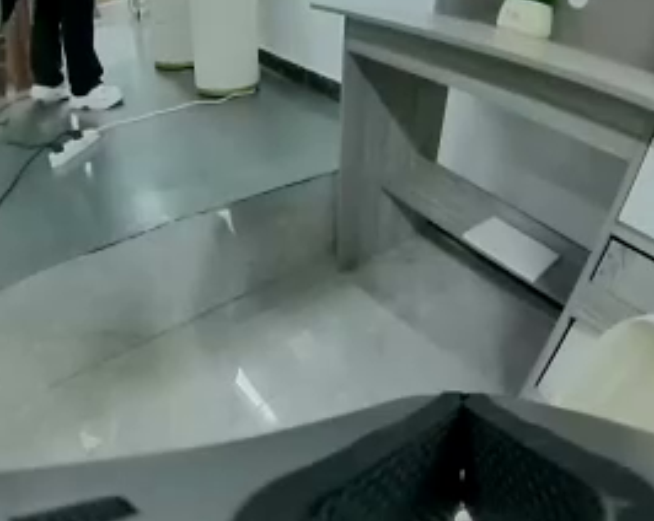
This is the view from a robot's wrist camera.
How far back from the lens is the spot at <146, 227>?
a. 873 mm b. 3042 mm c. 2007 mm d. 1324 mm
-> a. 873 mm
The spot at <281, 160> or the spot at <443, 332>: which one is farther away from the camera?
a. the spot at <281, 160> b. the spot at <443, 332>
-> a. the spot at <281, 160>
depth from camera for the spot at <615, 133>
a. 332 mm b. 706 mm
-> a. 332 mm
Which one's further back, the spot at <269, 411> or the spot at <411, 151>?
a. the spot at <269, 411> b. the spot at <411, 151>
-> b. the spot at <411, 151>
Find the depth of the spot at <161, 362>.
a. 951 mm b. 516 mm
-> a. 951 mm
